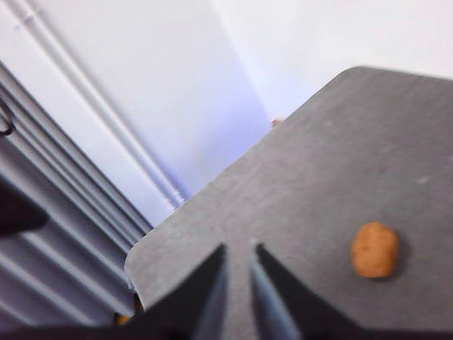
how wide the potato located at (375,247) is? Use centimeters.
Around 6.4 centimeters across.
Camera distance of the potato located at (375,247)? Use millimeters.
549 millimeters, roughly.
